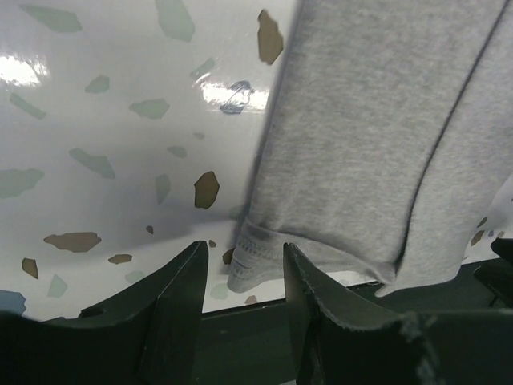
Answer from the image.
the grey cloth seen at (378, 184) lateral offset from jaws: right by 8 cm
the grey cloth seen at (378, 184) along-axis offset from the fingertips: 5 cm
